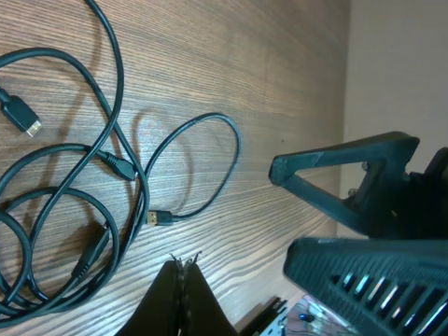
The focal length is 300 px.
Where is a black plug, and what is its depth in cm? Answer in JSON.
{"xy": [17, 110], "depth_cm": 19.9}
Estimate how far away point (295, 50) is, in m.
0.545
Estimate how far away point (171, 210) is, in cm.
33.1
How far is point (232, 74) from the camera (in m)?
0.399
